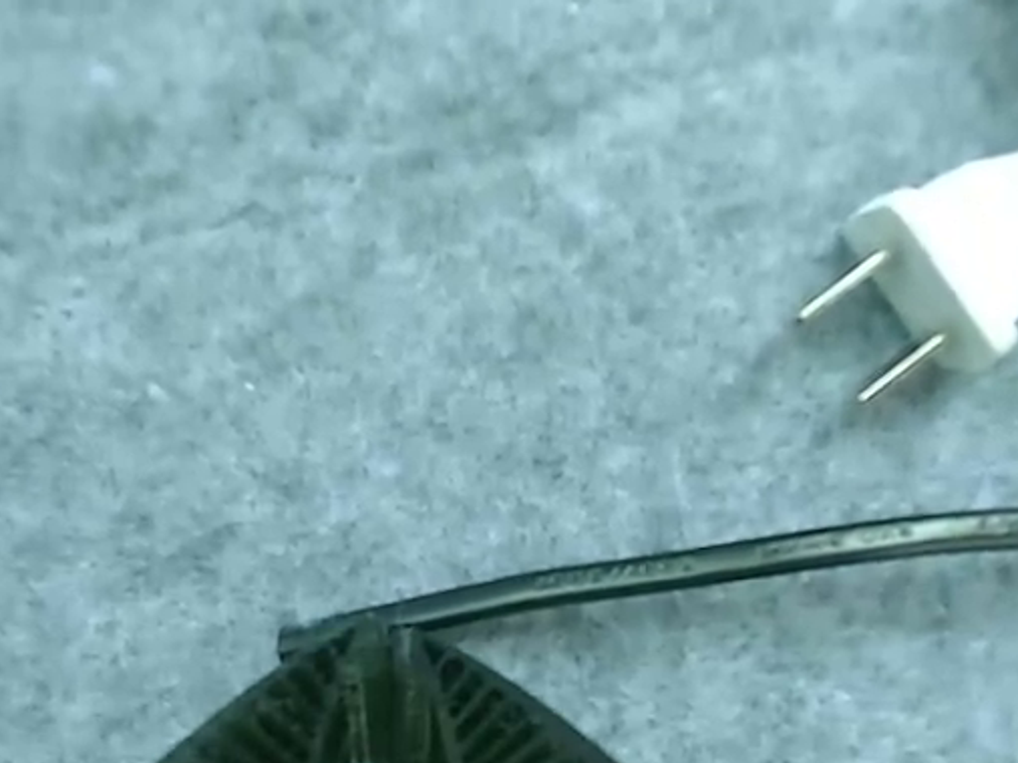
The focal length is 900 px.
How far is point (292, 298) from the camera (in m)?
0.119
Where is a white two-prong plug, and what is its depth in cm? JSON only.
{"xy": [966, 250], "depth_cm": 11.1}
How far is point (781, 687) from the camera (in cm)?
12.2
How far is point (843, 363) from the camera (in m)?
0.117
